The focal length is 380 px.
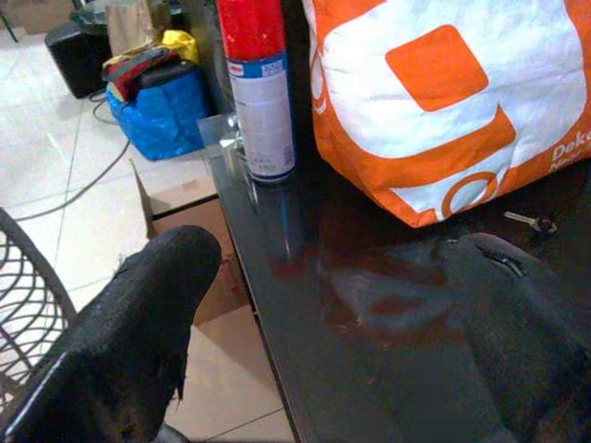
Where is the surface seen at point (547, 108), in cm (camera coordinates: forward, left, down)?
(31.1, -20.8, -9.7)

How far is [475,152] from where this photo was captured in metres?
0.32

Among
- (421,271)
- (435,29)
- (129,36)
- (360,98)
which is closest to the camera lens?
(435,29)

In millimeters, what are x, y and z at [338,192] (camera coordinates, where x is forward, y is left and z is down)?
(431, -45, -36)

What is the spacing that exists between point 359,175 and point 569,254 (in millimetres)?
204

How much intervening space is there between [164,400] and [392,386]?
23.6 cm

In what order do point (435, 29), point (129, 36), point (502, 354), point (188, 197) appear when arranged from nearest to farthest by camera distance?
point (502, 354), point (435, 29), point (188, 197), point (129, 36)

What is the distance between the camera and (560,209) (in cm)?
38.0

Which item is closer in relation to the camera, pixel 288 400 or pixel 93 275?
pixel 288 400

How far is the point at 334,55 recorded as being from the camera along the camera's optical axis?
29.9 centimetres

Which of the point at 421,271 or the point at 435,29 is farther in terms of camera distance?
the point at 421,271

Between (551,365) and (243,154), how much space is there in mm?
469

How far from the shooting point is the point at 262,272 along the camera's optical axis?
364 mm

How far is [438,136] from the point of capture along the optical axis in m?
0.30

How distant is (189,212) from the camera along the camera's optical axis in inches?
34.56

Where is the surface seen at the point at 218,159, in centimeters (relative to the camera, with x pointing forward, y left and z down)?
(50.8, 11.1, -8.8)

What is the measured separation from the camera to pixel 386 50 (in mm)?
271

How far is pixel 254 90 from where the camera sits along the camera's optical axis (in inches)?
14.55

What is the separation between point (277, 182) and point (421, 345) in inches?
9.83

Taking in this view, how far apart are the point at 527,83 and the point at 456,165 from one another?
8.0 cm

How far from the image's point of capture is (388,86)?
286 millimetres

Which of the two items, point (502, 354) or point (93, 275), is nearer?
point (502, 354)

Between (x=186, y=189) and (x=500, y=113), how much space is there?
86.5 centimetres
